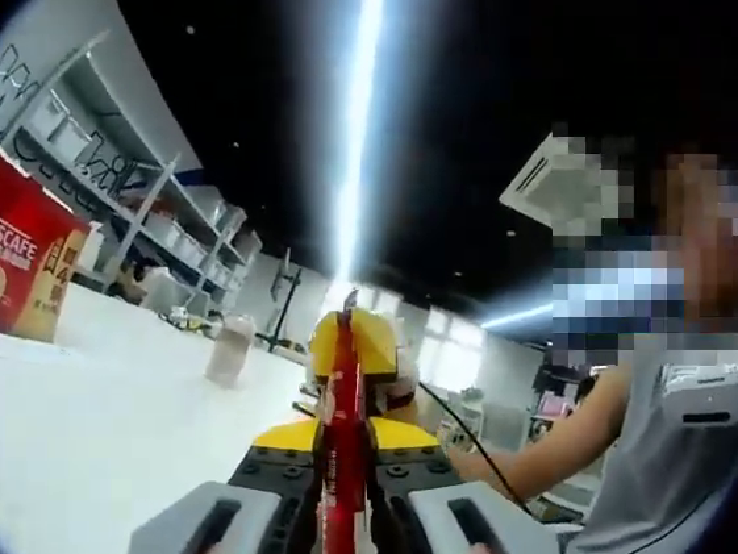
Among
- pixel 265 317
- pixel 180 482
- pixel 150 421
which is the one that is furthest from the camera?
pixel 265 317

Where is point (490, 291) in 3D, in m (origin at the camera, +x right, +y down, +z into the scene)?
(1.636, 0.178, 3.499)

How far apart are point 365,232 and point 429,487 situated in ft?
10.89

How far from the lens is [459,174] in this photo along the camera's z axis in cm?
208.0

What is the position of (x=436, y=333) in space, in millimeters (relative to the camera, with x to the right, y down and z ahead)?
(1144, 948, 4554)

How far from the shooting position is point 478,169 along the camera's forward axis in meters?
1.95

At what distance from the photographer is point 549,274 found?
2.66 metres

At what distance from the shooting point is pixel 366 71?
1.47 m

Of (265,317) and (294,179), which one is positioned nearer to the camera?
(294,179)

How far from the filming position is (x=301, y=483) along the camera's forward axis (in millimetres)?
59

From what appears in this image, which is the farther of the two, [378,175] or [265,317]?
[265,317]

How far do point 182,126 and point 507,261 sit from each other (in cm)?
398.4

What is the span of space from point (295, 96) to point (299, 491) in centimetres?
238.5

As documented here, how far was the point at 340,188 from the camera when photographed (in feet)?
9.05

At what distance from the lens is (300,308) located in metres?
4.64

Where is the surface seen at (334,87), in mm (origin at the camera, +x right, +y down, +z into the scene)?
(-229, -1394, 1681)

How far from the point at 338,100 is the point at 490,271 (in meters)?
2.47

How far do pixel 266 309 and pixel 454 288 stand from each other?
3.00 meters

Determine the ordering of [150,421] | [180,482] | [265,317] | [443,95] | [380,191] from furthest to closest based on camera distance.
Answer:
1. [265,317]
2. [380,191]
3. [443,95]
4. [150,421]
5. [180,482]

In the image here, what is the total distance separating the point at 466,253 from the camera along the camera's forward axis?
117.51 inches

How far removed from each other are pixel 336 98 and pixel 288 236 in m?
2.55

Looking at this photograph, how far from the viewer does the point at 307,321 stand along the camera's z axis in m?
4.56

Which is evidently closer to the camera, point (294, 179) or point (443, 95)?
point (443, 95)
